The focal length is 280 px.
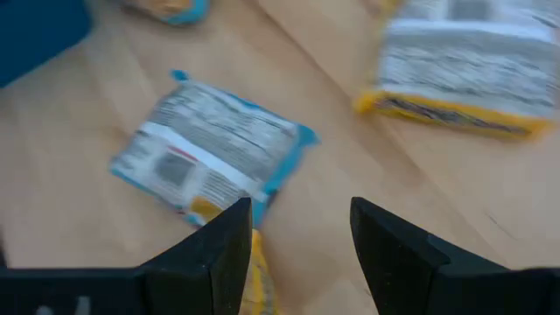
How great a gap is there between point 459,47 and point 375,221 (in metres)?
0.19

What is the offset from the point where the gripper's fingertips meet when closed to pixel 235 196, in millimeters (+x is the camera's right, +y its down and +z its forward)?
(-42, 10, 104)

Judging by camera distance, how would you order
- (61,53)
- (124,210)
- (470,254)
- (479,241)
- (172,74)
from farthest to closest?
(61,53) → (172,74) → (124,210) → (479,241) → (470,254)

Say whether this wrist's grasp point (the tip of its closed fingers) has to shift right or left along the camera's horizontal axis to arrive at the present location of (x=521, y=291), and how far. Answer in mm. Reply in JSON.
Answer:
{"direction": "right", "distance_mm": 25}

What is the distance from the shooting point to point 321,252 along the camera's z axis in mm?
212

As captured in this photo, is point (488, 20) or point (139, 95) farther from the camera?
point (139, 95)

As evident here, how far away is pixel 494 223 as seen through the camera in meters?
0.20

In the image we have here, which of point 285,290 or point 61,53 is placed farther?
point 61,53

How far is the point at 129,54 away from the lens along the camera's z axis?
30.9cm

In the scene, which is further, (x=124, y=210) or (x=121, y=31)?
(x=121, y=31)

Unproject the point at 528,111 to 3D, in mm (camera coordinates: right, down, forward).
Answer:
(169, -32, 189)

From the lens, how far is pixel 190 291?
48mm

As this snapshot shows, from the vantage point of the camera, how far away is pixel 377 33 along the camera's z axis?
26.1 centimetres

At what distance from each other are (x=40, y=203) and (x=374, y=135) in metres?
0.32

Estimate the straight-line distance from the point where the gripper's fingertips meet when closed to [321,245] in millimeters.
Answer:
117

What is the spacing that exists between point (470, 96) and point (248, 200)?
181 mm

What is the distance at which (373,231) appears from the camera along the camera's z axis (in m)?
0.09

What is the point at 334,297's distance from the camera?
0.661 ft

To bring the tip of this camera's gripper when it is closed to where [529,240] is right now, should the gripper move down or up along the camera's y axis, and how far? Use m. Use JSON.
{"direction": "down", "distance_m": 0.037}

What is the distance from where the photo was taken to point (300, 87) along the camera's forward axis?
25.8 cm

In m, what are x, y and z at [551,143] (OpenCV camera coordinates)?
(0.201, -0.012, 0.207)

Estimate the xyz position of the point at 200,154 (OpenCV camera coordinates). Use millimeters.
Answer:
(-58, -3, 214)

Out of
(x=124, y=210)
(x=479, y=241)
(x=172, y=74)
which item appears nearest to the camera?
(x=479, y=241)

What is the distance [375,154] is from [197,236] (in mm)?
185

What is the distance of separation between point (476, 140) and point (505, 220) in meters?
0.06

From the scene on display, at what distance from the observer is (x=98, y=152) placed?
0.28 meters
